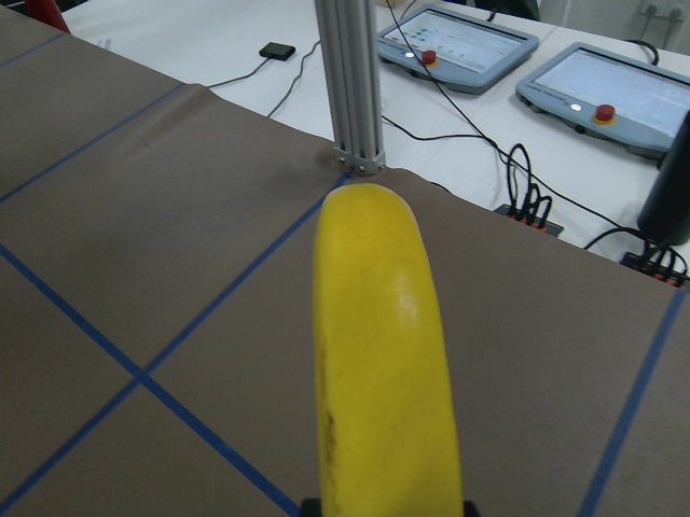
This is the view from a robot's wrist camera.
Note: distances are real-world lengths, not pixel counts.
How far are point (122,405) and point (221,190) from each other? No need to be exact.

32 centimetres

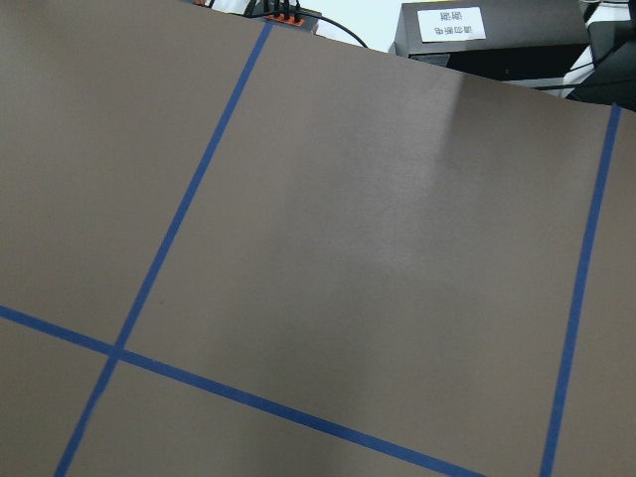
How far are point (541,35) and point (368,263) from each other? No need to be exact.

38 centimetres

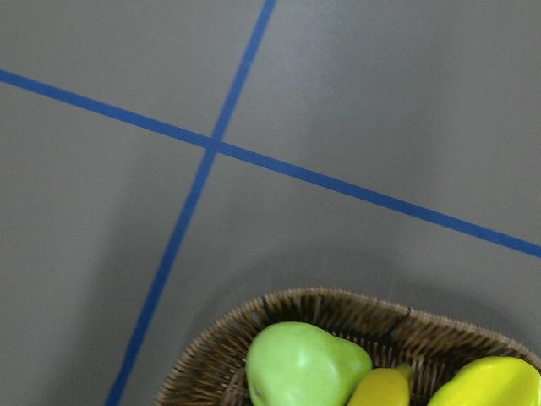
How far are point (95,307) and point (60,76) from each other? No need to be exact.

19 centimetres

